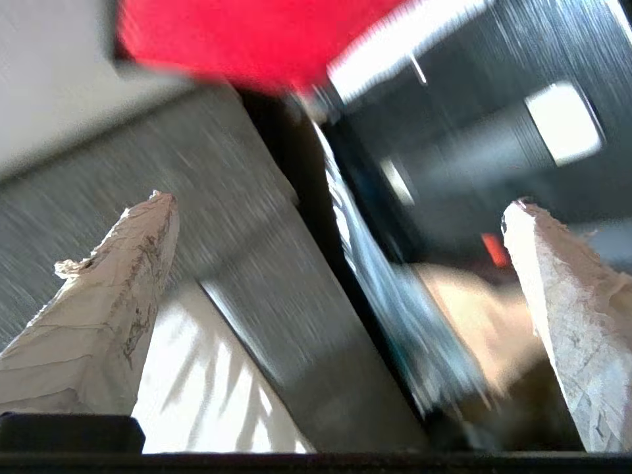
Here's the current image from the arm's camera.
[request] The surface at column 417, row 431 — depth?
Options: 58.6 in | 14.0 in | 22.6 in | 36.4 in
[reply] 36.4 in
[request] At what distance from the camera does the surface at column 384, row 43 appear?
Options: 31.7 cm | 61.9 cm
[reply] 31.7 cm
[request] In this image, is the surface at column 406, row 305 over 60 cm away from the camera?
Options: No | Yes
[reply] Yes
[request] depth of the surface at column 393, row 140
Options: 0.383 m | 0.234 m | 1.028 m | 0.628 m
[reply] 0.383 m
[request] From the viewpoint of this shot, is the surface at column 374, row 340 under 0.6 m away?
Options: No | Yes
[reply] No
